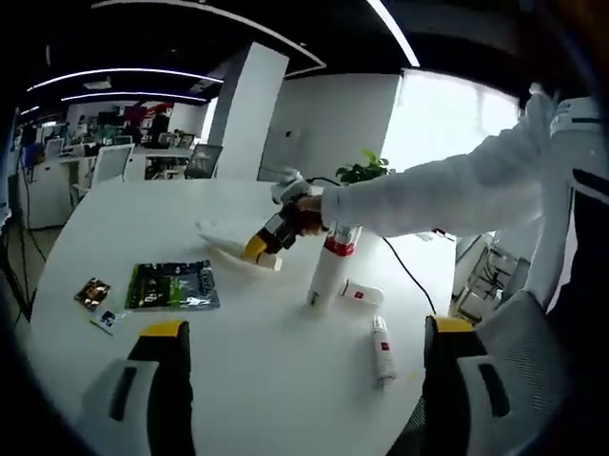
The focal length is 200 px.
> If I'm looking through this camera, how far away is the surface at column 237, row 124?
Options: 8.92 m | 2.46 m | 4.68 m | 1.29 m
2.46 m
> Estimate the distance that separates the surface at column 286, row 148 and the surface at column 165, row 185.
Options: 1.37 m | 2.93 m | 0.93 m | 2.00 m
2.93 m
> Estimate depth: the surface at column 145, row 286.
Options: 0.24 m | 0.36 m
0.24 m
> how far is it the surface at column 430, row 104 to the surface at column 237, row 124
Options: 1.61 m | 2.66 m
2.66 m
> please estimate depth for the surface at column 286, row 148
Options: 2.00 m | 5.67 m | 3.37 m
3.37 m
> Is it the case that the surface at column 430, row 104 is closer to the camera than the surface at column 241, row 291?
Options: Yes | No
No
> Measure the straight-line distance from the surface at column 241, row 291 to the surface at column 166, row 137.
Options: 7.64 m | 3.80 m
3.80 m
